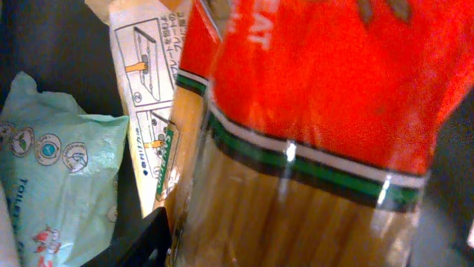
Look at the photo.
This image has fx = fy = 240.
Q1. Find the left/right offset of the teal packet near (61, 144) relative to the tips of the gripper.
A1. left: 8.3 cm

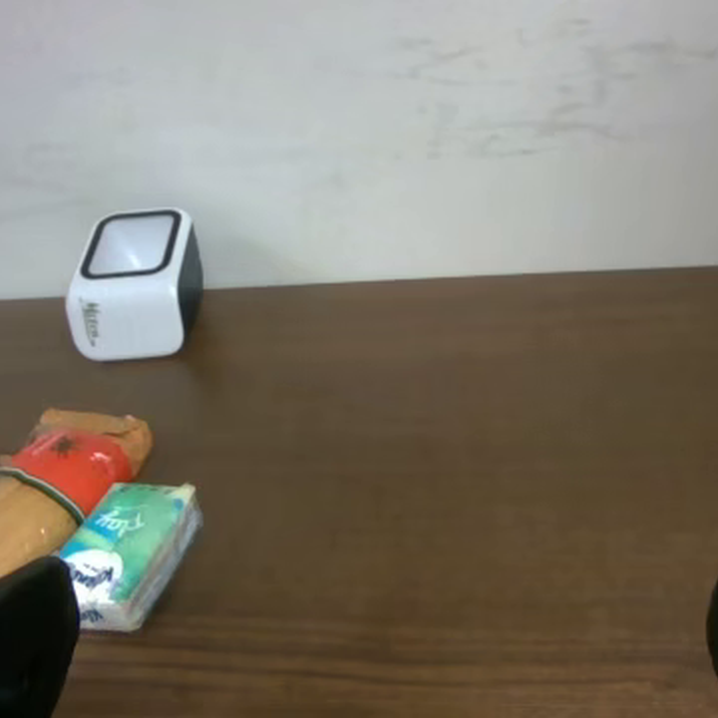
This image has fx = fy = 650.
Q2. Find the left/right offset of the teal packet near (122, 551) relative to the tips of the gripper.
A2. left: 12.7 cm

